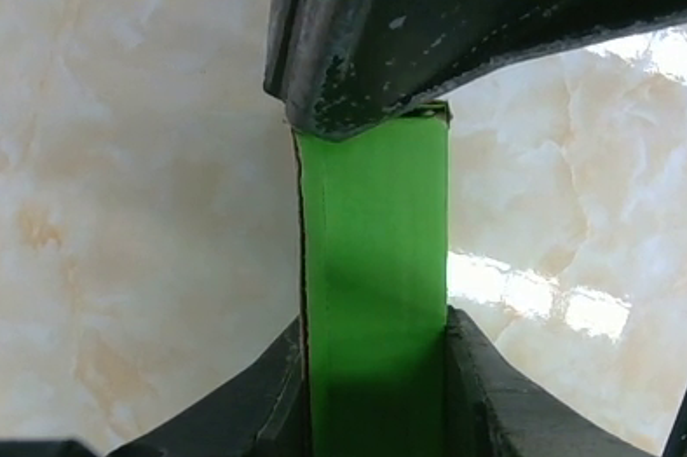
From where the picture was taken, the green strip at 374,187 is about 121 millimetres away.
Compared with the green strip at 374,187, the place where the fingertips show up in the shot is lower.
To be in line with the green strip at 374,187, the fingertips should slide 2 millimetres to the left.
